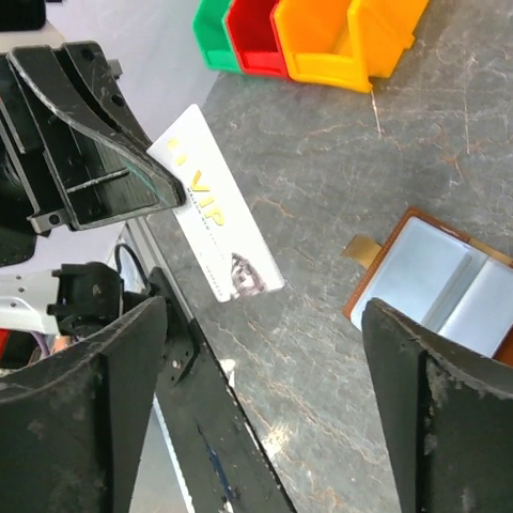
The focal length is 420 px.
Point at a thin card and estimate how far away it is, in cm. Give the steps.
Position in the image: (217, 221)
Opposite edges: (170, 128), (253, 295)
Apparent size = √((253 − 170)² + (295 − 128)²) = 186 px
True size ≈ 8.5 cm
Distance from the camera = focal length × true size ÷ apparent size = 420 × 8.5 ÷ 186 = 19.2 cm
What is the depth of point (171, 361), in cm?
53.1
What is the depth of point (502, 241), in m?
0.271
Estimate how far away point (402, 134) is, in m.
0.356
